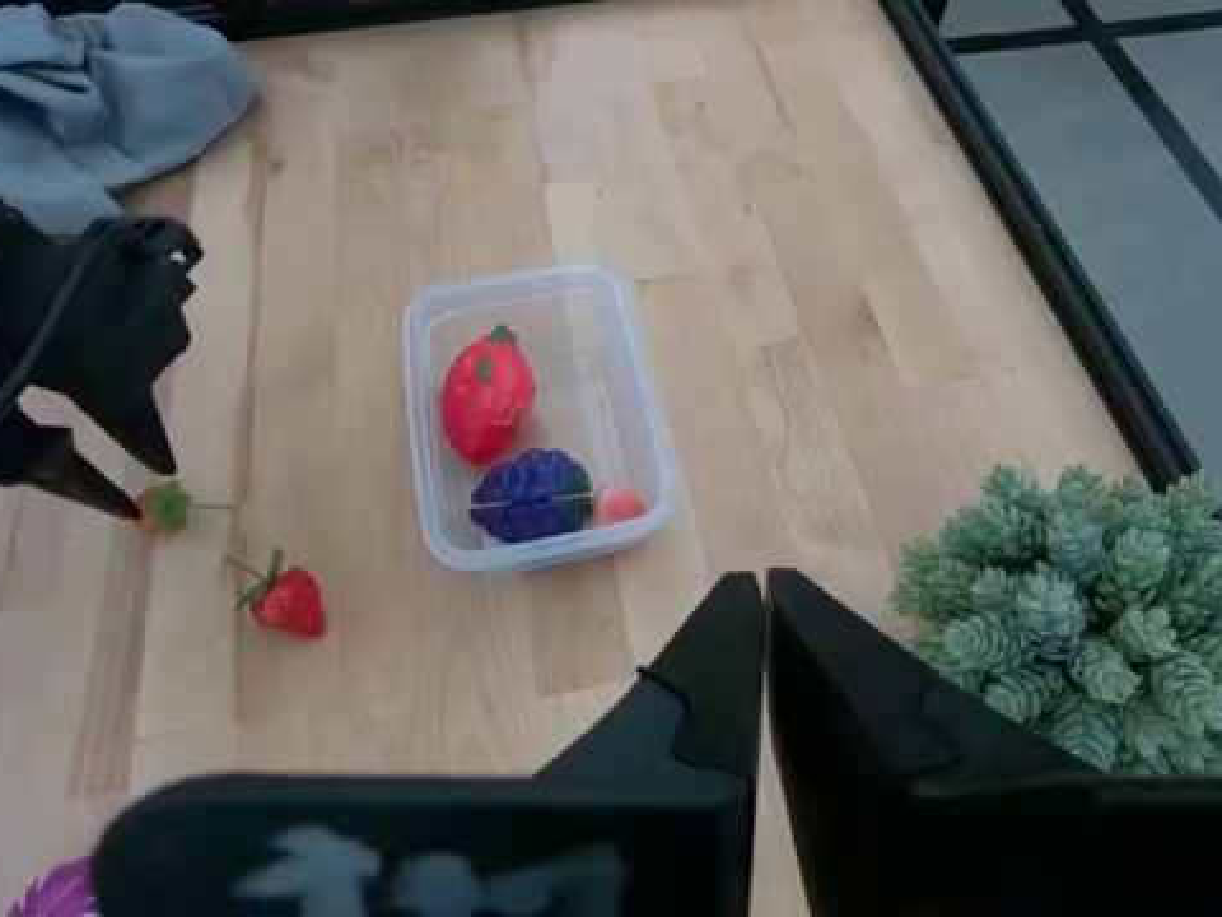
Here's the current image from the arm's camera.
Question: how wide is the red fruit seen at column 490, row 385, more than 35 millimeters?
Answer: Yep.

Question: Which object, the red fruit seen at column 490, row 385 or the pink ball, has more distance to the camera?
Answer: The red fruit.

